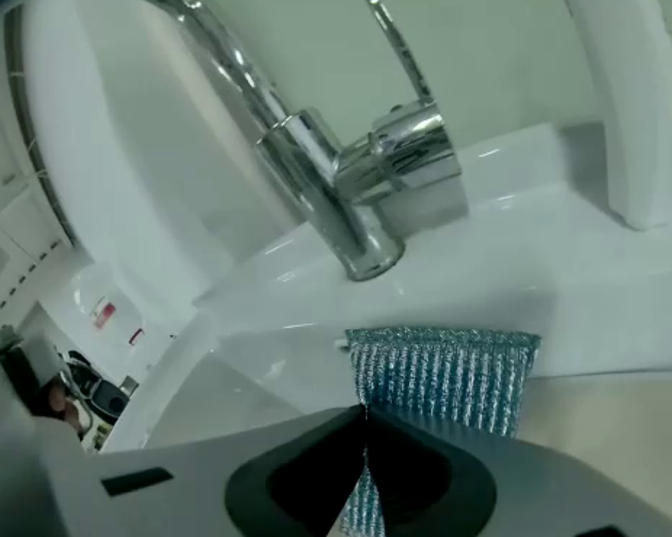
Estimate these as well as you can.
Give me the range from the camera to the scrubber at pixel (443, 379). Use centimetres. 9.3 centimetres.
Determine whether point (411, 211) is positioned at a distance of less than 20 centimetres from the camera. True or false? True.
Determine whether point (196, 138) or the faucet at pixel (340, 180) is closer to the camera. The faucet at pixel (340, 180).
